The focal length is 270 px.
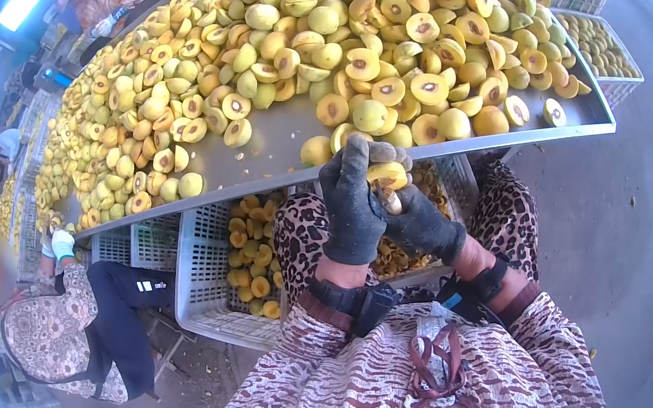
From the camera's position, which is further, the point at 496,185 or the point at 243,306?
the point at 243,306

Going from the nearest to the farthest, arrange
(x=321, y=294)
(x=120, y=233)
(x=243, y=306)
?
(x=321, y=294), (x=243, y=306), (x=120, y=233)

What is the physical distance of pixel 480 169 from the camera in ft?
1.975

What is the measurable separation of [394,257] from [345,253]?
21.05 inches

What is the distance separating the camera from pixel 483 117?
423 mm

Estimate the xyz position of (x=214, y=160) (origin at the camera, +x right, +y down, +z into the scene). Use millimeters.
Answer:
(-264, -105, 603)

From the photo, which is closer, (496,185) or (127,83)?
(496,185)

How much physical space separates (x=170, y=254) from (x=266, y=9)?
2.977ft

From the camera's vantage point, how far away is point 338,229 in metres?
0.292

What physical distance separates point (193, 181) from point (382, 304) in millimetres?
475

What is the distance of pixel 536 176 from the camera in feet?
2.399

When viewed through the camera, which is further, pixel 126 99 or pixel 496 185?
pixel 126 99

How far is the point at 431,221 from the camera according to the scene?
308 mm

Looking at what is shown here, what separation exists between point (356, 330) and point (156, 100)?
0.664 metres

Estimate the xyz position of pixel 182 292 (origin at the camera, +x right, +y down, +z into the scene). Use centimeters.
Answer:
(-41.8, 25.4, 68.5)

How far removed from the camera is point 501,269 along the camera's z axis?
28.0 cm

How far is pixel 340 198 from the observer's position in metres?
0.284

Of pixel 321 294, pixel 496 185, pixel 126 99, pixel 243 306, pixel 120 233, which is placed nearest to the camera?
pixel 321 294

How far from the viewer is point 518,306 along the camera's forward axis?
25.3cm

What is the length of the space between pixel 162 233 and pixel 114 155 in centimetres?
42.8

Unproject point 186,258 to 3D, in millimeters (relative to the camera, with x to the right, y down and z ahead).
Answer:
(-407, 156, 707)

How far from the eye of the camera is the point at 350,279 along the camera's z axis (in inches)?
11.96

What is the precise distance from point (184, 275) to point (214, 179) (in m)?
0.319
